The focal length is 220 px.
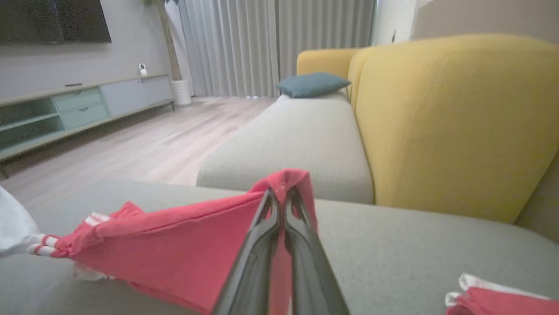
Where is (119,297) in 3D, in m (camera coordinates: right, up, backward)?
(-0.208, -0.159, -0.270)

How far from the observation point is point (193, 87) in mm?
3933

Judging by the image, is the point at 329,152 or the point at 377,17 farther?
the point at 377,17

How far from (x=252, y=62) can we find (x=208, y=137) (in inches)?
84.91

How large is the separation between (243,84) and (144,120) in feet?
5.762

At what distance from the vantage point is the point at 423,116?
0.425 metres

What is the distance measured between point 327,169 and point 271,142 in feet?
0.794

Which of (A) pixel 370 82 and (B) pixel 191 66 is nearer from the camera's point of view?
(A) pixel 370 82

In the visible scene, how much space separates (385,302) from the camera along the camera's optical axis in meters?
0.252

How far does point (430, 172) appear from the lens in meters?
0.459

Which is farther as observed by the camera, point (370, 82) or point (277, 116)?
point (277, 116)

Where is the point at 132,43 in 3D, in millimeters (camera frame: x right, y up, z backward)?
(-1848, 1656, -2628)

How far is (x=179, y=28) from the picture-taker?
341.7cm

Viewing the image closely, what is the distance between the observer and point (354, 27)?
2.968 metres

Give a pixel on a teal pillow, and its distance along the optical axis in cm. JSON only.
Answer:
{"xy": [312, 84], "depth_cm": 158.3}

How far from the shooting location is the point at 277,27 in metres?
3.199

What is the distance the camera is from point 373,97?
2.670 feet

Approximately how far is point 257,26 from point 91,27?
209.9 centimetres
